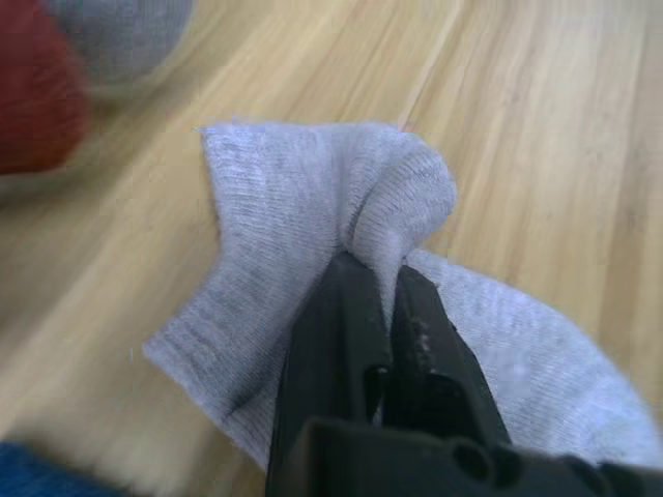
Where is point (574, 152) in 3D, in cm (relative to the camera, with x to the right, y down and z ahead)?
(9.2, -3.6, 15.2)

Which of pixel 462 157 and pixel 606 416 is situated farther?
pixel 462 157

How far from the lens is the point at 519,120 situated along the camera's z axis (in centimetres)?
15.9

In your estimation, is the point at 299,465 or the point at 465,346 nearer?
the point at 299,465

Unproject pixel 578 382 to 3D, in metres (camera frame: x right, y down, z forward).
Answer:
(0.052, 0.028, 0.085)

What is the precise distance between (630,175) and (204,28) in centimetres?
18.0

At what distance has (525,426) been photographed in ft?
0.265

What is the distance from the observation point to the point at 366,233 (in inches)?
3.41

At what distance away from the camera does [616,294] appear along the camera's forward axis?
0.408 ft

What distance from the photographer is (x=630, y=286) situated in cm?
12.6

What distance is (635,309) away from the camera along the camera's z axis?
0.122m

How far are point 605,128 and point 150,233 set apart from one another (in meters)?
0.173

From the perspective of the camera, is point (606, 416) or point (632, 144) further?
point (632, 144)

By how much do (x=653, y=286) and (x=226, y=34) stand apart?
0.606ft

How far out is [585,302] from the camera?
12.2 cm

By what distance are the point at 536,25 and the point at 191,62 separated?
156mm

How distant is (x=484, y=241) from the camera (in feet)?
0.423

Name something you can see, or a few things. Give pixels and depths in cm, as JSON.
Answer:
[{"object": "grey sock", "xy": [310, 237], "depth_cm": 9.2}]
